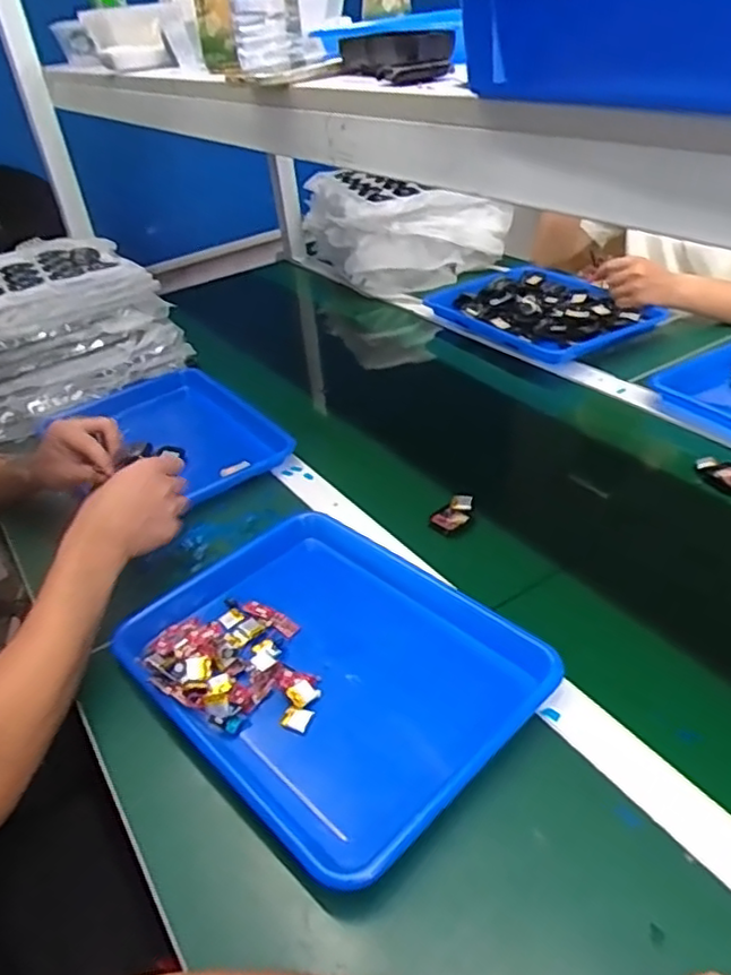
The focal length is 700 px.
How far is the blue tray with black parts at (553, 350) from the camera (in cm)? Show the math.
Opposite edges: (424, 298), (669, 314)
Physical size ≈ 39.5 cm
Size in the image = √((669 - 424)² + (314 - 298)²) = 246 px
Depth = focal length · physical size / size in the image = 700 · 39.5 / 246 = 112.4 cm
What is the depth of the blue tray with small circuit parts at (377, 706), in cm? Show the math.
Opposite edges: (168, 592), (417, 840)
Physical size ≈ 30.8 cm
Size in the image = √((417 - 168)² + (840 - 592)²) = 351 px
Depth = focal length · physical size / size in the image = 700 · 30.8 / 351 = 61.4 cm
